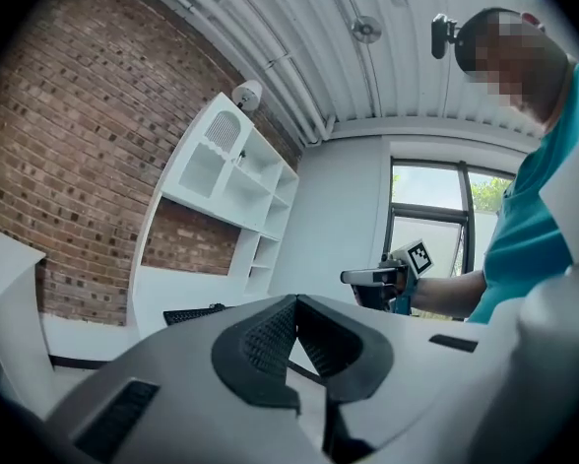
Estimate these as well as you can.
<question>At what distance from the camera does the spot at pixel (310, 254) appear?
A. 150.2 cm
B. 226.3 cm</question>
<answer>A</answer>
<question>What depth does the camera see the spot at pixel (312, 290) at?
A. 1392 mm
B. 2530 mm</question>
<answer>A</answer>
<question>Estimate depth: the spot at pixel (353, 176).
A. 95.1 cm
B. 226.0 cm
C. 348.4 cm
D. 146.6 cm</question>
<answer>D</answer>
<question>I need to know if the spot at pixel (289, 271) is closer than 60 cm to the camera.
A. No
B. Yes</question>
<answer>A</answer>
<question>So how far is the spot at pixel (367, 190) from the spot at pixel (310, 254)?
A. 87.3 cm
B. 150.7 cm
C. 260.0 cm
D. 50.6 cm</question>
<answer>A</answer>
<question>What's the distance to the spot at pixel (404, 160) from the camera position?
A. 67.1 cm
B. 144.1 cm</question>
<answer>B</answer>
